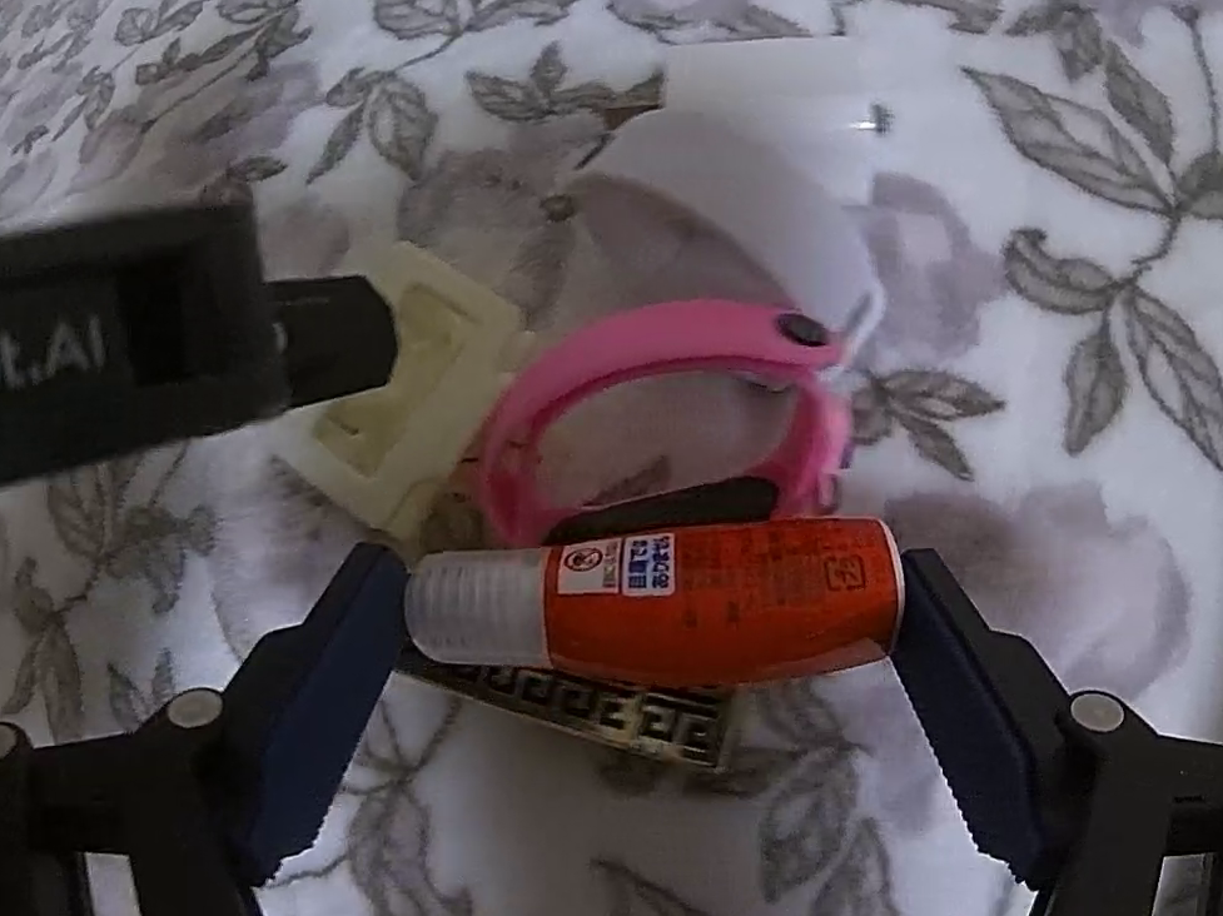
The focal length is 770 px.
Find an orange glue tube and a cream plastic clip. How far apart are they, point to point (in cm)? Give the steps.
Orange glue tube: at (759, 602), depth ≈ 10.3 cm
Cream plastic clip: at (383, 449), depth ≈ 13.8 cm
Offset across the image ≈ 6.7 cm
Depth offset = 13.8 - 10.3 = 3.5 cm
Distance = √(offset across the image² + depth offset²) = √(6.7² + 3.5²) = 7.6 cm
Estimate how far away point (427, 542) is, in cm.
14.9
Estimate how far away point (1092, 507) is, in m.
0.12
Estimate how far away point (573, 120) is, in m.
0.20
